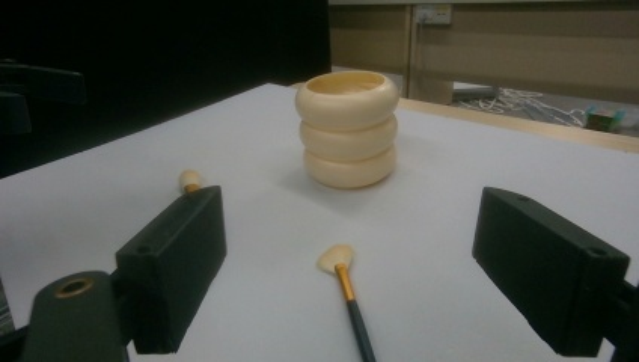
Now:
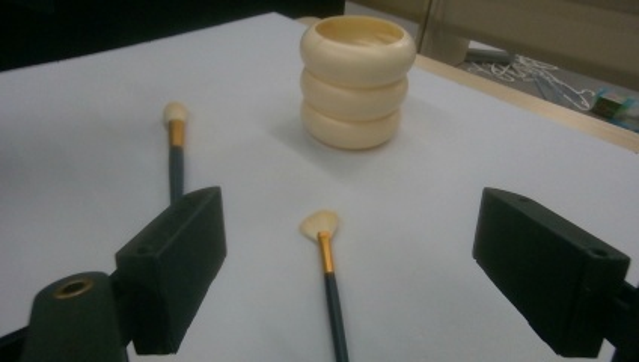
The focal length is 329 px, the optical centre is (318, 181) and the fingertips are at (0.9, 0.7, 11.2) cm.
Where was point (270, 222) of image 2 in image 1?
[288, 262]
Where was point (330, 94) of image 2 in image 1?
[328, 139]
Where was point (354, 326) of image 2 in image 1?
[382, 349]
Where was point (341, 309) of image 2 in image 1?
[367, 334]
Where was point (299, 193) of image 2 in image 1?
[312, 233]
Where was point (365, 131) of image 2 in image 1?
[365, 169]
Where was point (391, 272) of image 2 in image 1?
[410, 293]
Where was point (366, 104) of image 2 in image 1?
[362, 144]
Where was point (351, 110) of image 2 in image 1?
[349, 151]
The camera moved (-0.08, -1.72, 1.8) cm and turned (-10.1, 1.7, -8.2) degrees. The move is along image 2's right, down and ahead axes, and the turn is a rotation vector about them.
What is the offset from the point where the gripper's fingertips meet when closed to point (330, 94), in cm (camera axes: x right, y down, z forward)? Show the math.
Match in image 1: (328, 139)
Lens distortion: small
Without the rotation = (328, 139) rotated by (10.1, -1.7, 8.2) degrees = (329, 80)
Disparity in y = 80 − 94 = -14 px
Pixels from centre = 80 − 181 = -101 px
Depth = (focal length × move down − pixels from centre × move ahead) / disparity = (329 × (-1.72) − (-101) × 1.8) / (-14) = (-565.88 − (-181.8)) / (-14) = -384.08 / (-14) = 27.4 cm
Right of the camera = (x − centre x) × depth / focal length = (330 − 318) × 27.4 / 329 = 1.0 cm
Down from the camera = (y − centre y) × depth / focal length = (94 − 181) × 27.4 / 329 = -7.2 cm
Offset = (right, down, depth) − fingertips = (1.0, -7.2, 27.4) − (0.9, 0.7, 11.2) = (0.1, -7.9, 16.2) cm
Between the fingers? no
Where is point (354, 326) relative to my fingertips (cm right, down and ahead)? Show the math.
Match in image 1: (382, 349)
Lens distortion: small
Without the rotation = (382, 349) rotated by (10.1, -1.7, 8.2) degrees = (349, 287)
Disparity in y = 287 − 326 = -39 px
Pixels from centre = 287 − 181 = 106 px
Depth = (focal length × move down − pixels from centre × move ahead) / disparity = (329 × (-1.72) − 106 × 1.8) / (-39) = (-565.88 − 190.8) / (-39) = -756.68 / (-39) = 19.4 cm
Right of the camera = (x − centre x) × depth / focal length = (354 − 318) × 19.4 / 329 = 2.1 cm
Down from the camera = (y − centre y) × depth / focal length = (326 − 181) × 19.4 / 329 = 8.6 cm
Offset = (right, down, depth) − fingertips = (2.1, 8.6, 19.4) − (0.9, 0.7, 11.2) = (1.2, 7.9, 8.2) cm
Between the fingers? no
